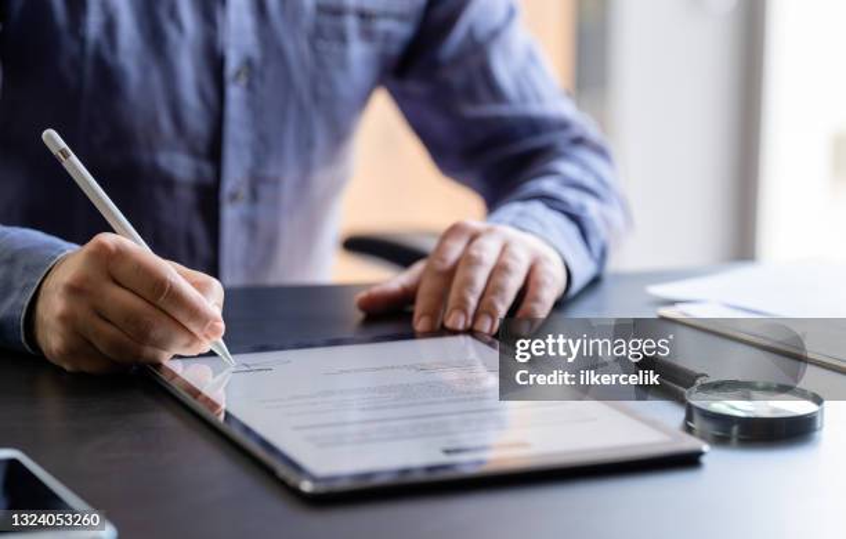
For this image, is the camera closer to the point at (40, 292) or not, when compared with the tablet?
[a] No
[b] Yes
a
how much further back is the white stylus pen seen at (105, 203) compared to the point at (24, 427)
[a] 65 millimetres
[b] 142 millimetres
b
Which is further off, the point at (179, 190) or the magnifying glass?
[a] the point at (179, 190)
[b] the magnifying glass
a
Give the depth of the point at (255, 161) relative to the camera.
[a] 239 millimetres
[b] 442 millimetres
[c] 818 millimetres
[d] 1514 millimetres
d
Could you work out the distance between the magnifying glass seen at (741, 405) and the white stylus pen seen at (105, 203)?
[a] 1564 millimetres
[b] 774 millimetres
[c] 3159 millimetres
[d] 383 millimetres
d
Measure the straight-line distance from the tablet seen at (404, 413) to the point at (24, 427).
[a] 332 millimetres
[b] 190 millimetres
b
